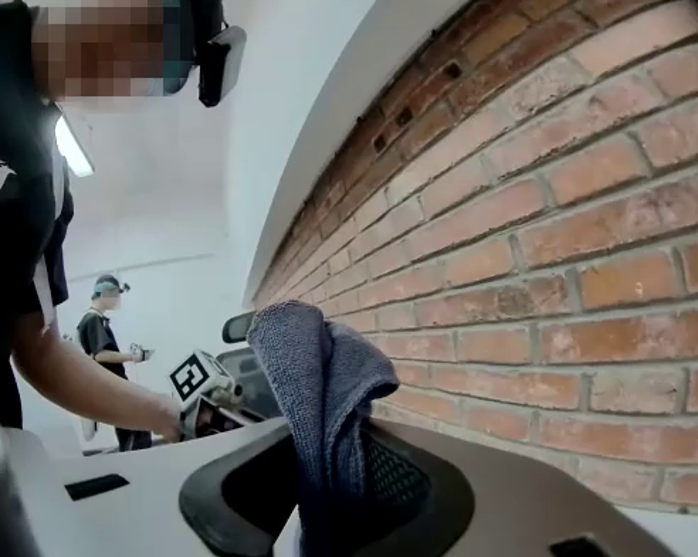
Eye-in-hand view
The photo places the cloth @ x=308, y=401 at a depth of 0.07 m.
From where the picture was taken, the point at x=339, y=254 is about 0.60 m away.
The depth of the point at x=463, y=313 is 0.31 m.
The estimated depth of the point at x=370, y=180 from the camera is 0.46 m.
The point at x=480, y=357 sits 0.28 m from the camera.
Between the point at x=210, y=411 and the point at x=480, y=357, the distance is 0.38 m.
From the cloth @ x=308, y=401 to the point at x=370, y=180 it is 0.47 m.
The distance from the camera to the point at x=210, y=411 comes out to 0.20 m.
